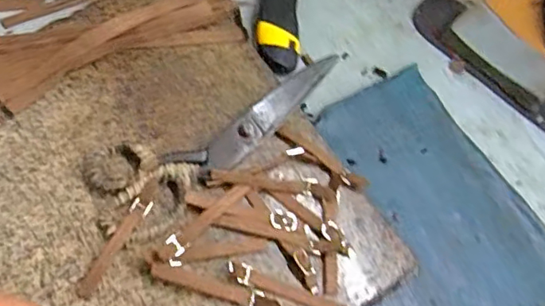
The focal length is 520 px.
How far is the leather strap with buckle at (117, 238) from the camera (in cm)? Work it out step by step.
Opposite edges: (157, 181), (80, 297)
Real span across the line of sight ≈ 9.3 cm
Apparent span = √((157 - 80)² + (297 - 181)²) = 139 px
Depth = focal length × real span / apparent span = 520 × 9.3 / 139 = 34.8 cm
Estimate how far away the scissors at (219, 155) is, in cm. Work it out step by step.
Opposite edges: (81, 171), (335, 66)
Real span across the line of sight ≈ 20.8 cm
Apparent span = √((335 - 81)² + (171 - 66)²) = 275 px
Depth = focal length × real span / apparent span = 520 × 20.8 / 275 = 39.3 cm
